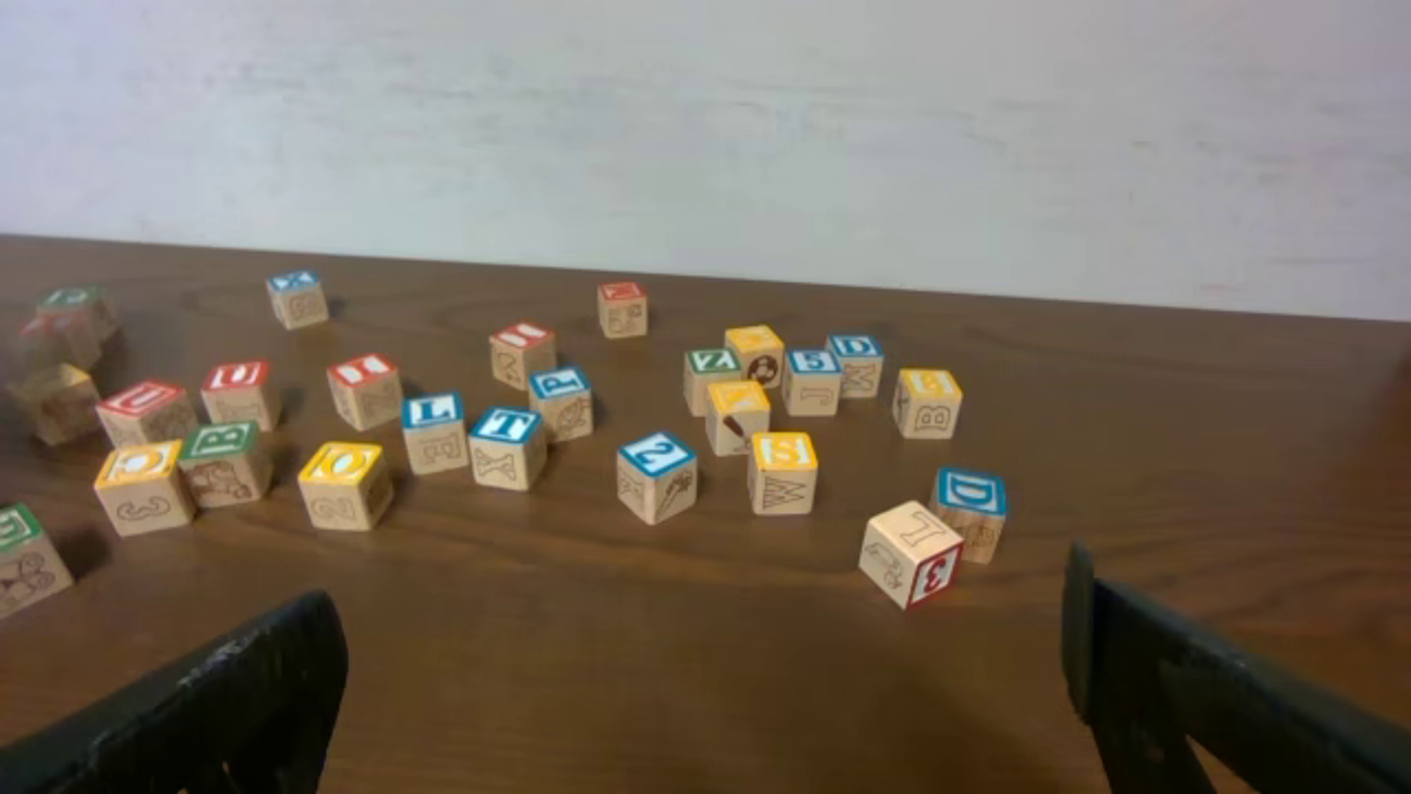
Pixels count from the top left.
Looking at the wooden cube at 913,548, how wide is it? Report lengths in centimeters. Use a full sentence. Answer: The width of the wooden cube at 913,548 is 4.4 cm.
Would the yellow-faced cube at 929,389 go between two walls 1.8 cm apart? Yes or no? Answer: no
